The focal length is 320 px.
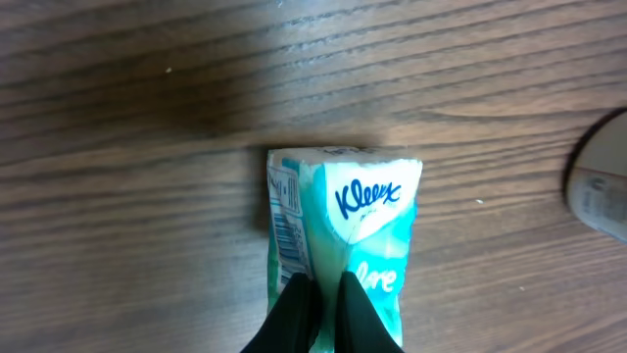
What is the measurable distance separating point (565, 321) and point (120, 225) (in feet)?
0.910

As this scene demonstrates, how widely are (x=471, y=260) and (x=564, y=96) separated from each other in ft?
0.305

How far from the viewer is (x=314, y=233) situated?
3.53 inches

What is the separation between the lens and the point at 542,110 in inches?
5.81

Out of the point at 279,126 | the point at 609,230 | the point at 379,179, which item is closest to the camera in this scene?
the point at 379,179

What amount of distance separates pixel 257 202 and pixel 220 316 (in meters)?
0.062

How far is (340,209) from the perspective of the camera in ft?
0.293

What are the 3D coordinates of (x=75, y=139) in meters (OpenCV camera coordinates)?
(-0.083, -0.013, 0.110)

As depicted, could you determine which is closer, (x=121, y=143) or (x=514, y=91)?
(x=121, y=143)

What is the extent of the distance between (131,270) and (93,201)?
0.034 meters

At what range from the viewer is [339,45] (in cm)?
11.7

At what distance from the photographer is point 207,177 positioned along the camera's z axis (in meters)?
0.125

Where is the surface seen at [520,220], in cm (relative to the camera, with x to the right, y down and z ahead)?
(11.1, 2.3, 17.1)

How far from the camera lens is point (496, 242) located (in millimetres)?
173

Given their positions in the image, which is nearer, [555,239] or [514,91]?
[514,91]

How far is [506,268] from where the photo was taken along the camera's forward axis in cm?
18.3

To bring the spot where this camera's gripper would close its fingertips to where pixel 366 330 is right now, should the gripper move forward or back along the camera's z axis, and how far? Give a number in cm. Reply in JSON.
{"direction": "back", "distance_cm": 3.4}

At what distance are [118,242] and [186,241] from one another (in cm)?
2.6

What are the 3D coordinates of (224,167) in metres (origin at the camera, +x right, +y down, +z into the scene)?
(-0.035, -0.004, 0.125)

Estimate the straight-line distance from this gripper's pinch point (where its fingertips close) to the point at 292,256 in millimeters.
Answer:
13

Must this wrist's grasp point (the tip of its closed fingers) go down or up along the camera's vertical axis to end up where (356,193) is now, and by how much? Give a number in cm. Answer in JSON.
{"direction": "up", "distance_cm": 2.9}

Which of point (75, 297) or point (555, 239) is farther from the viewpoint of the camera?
point (555, 239)

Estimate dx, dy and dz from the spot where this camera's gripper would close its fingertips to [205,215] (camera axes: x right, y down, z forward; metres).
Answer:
(-0.044, -0.018, 0.036)

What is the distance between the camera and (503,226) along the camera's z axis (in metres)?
0.170

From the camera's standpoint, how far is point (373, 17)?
4.58 inches

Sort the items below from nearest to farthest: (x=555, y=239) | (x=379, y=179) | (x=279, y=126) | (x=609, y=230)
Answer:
(x=379, y=179)
(x=279, y=126)
(x=609, y=230)
(x=555, y=239)
